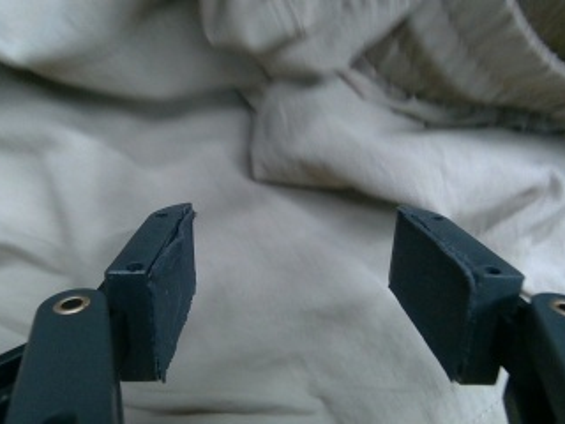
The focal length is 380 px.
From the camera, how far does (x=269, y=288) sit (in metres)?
0.16

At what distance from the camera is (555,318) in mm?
64

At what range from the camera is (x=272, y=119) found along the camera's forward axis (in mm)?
168

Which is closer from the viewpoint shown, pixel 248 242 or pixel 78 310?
pixel 78 310

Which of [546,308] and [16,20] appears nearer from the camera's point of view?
[546,308]

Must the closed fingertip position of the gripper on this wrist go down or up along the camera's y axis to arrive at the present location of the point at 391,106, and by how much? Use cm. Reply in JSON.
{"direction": "up", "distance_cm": 5.6}

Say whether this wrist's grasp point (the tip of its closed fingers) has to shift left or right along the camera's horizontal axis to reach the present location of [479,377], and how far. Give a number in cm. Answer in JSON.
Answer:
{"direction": "right", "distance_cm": 3.6}

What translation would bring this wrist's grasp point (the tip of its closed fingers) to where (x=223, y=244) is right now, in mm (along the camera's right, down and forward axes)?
(-27, 6, 46)

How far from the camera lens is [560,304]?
6.8cm

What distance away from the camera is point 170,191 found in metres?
0.17

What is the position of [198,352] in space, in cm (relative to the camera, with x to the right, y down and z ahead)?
(-3.3, 5.4, 14.6)

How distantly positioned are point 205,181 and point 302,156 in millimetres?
44

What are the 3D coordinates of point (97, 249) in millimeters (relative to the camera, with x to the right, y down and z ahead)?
(-76, 16, 152)

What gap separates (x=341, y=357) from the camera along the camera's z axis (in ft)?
0.51

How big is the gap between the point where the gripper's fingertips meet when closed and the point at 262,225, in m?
0.05

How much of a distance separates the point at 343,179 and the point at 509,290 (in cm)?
9.7

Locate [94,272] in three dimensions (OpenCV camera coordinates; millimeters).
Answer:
(-76, 25, 150)

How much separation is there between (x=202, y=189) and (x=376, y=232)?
0.08 meters

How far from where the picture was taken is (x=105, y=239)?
0.15 metres

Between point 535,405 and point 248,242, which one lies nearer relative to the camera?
point 535,405

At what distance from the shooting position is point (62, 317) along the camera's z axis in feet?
0.19

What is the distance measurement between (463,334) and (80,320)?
68 millimetres

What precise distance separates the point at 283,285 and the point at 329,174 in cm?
5.0

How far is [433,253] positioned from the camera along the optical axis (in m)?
0.08

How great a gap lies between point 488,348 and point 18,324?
0.16 metres
